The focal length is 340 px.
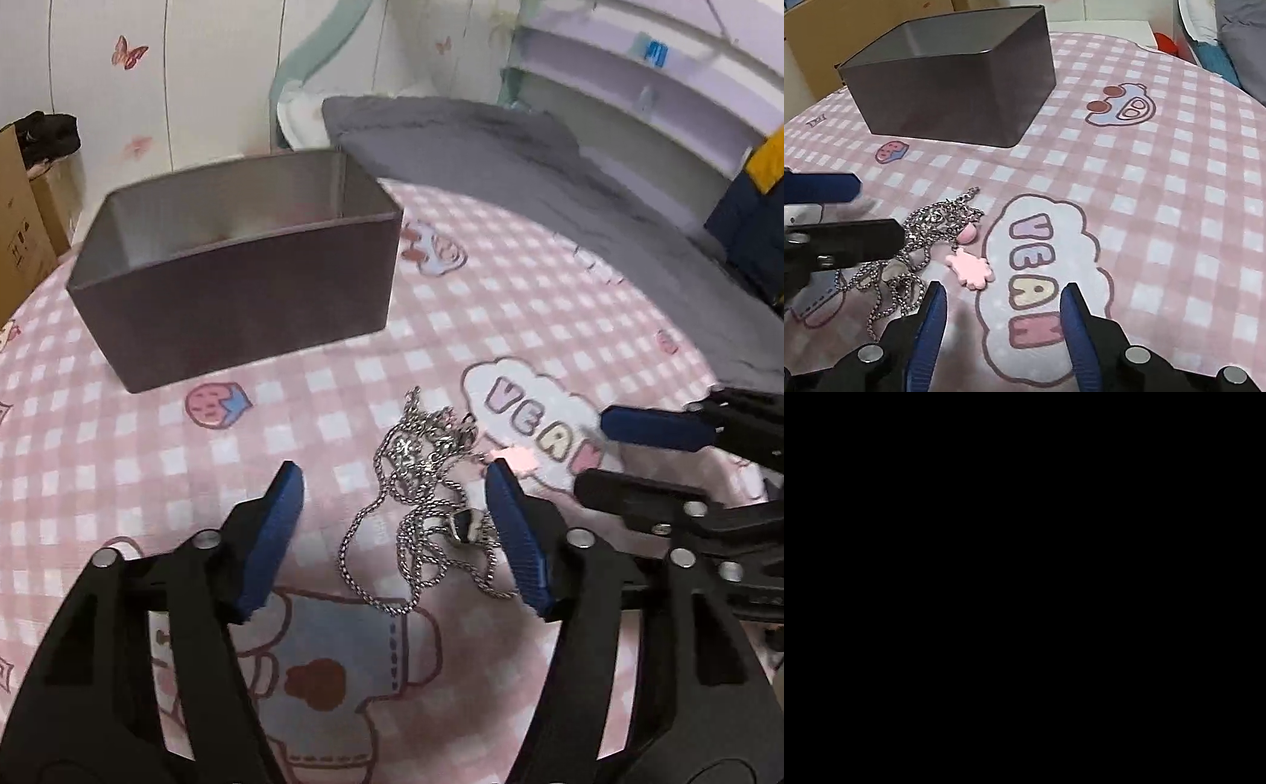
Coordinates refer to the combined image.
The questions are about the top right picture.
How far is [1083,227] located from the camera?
0.535 ft

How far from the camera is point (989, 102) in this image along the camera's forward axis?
19.5cm

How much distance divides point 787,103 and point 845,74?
35.92 inches

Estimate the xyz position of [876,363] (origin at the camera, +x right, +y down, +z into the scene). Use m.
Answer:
(-0.036, 0.041, 0.069)

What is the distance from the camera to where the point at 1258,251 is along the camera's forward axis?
135 millimetres

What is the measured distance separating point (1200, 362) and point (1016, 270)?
92mm

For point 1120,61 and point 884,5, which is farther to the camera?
point 884,5

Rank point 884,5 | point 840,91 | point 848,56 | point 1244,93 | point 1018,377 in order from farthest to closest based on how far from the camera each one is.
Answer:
point 848,56 > point 884,5 > point 840,91 > point 1244,93 > point 1018,377

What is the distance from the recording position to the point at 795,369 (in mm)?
125

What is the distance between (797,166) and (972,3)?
3.328ft

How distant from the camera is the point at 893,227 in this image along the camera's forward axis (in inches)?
5.30

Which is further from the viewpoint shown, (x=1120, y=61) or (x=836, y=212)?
(x=1120, y=61)

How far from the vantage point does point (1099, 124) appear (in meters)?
0.219

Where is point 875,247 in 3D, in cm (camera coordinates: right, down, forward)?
(-6.2, 2.1, 12.9)

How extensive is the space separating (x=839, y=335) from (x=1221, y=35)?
114.2 centimetres

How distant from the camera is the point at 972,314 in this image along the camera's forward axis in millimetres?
140

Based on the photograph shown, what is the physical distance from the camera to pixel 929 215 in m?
0.186
